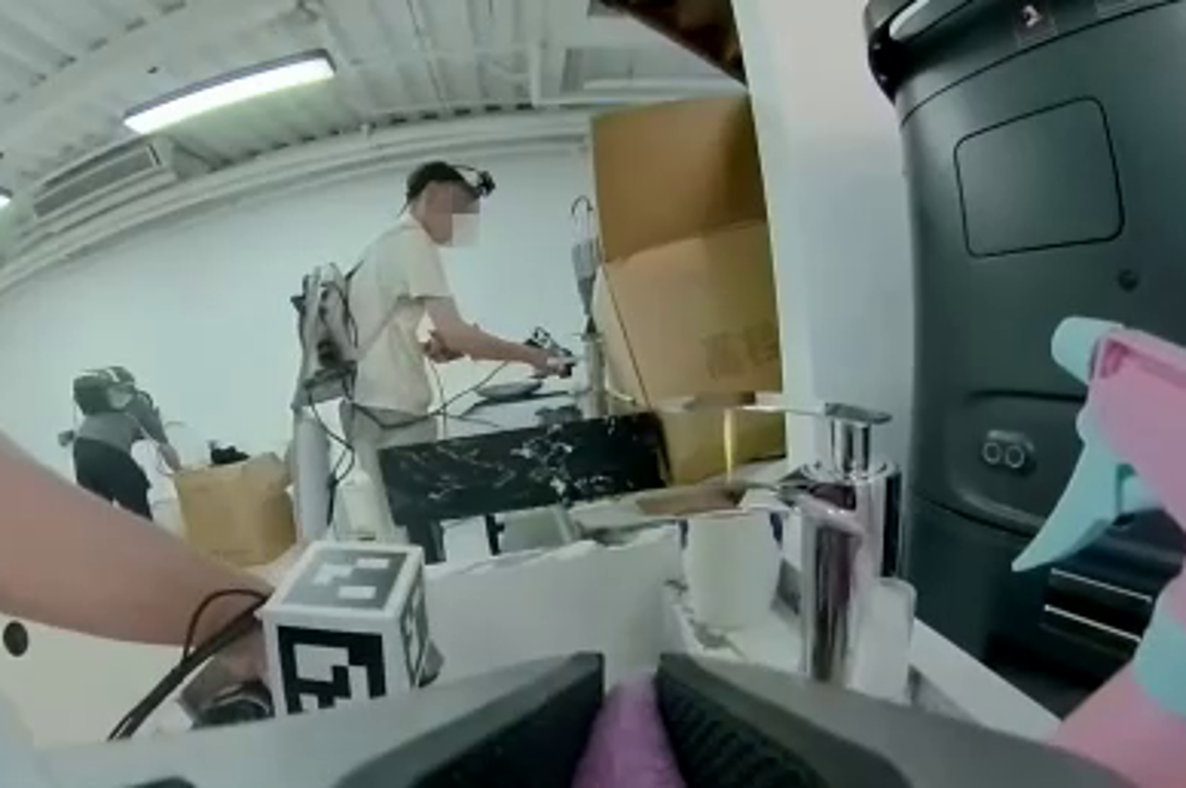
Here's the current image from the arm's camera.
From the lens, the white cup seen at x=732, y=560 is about 30 cm away.
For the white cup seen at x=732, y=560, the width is 6 cm.
